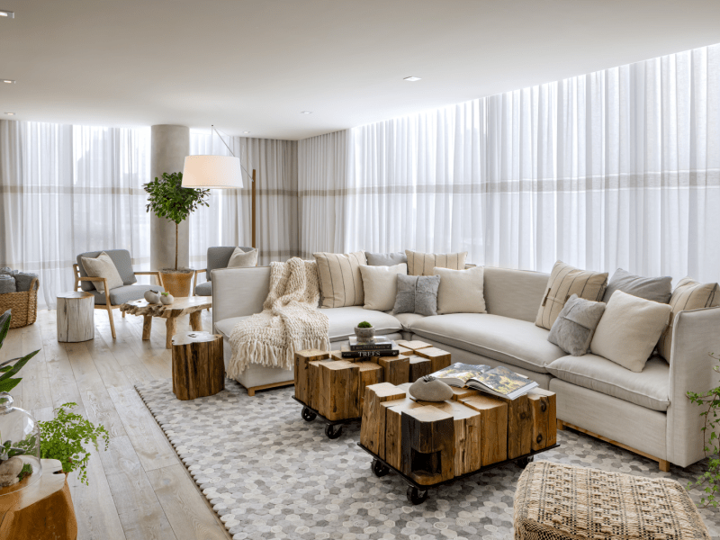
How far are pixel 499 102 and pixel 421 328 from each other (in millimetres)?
2296

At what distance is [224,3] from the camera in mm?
2871

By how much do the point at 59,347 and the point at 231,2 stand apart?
149 inches

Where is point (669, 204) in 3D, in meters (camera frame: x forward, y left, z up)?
(3.71, -2.14, 0.45)

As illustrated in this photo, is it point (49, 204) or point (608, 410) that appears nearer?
point (608, 410)

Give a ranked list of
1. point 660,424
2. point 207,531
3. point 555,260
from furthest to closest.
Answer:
point 555,260, point 660,424, point 207,531

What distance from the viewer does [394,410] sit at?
243 centimetres

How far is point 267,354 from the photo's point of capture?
374cm

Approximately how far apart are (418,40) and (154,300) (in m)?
3.09

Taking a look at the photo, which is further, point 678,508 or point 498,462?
point 498,462

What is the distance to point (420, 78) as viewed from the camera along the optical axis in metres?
4.46

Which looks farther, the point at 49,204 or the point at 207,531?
the point at 49,204

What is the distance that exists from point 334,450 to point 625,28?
296cm

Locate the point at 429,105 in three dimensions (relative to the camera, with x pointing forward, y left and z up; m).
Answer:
(5.56, -0.72, 1.70)

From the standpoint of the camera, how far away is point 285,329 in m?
3.86

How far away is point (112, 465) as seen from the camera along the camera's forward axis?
108 inches

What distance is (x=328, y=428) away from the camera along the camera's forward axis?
3.09 metres

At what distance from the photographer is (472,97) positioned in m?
5.11

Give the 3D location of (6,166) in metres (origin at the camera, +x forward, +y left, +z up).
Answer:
(6.89, 4.53, 1.32)

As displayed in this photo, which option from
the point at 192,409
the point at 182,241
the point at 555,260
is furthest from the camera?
the point at 182,241

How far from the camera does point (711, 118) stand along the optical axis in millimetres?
3465

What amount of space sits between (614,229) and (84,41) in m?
3.99

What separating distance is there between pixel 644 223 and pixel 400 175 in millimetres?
3152
